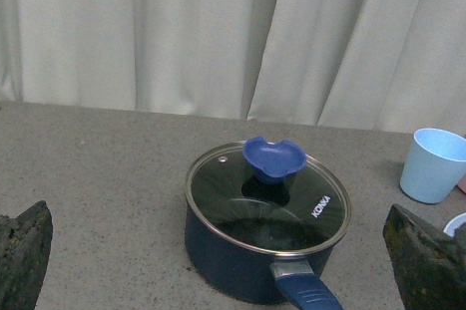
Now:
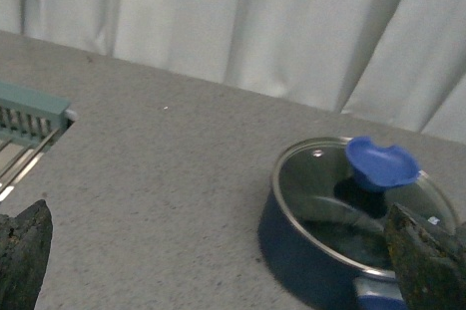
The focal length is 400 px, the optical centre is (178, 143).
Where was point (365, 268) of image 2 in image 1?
[277, 253]
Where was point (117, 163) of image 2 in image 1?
hidden
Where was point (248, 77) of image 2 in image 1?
[158, 100]
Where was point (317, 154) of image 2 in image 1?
[222, 160]
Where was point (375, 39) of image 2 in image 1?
[261, 49]
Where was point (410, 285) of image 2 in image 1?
on the gripper
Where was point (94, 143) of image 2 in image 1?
[13, 189]
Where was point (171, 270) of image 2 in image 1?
[107, 297]
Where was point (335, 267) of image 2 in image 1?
[252, 258]
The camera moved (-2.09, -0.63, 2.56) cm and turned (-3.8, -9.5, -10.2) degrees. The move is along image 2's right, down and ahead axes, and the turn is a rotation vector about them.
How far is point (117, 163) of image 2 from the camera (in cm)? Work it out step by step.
Same point in image 1: hidden, so can't triangulate
Estimated depth ~ 50.3 cm
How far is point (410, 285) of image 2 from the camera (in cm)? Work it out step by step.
Same point in image 1: it moves with the camera, so can't triangulate
Estimated depth ~ 9.0 cm
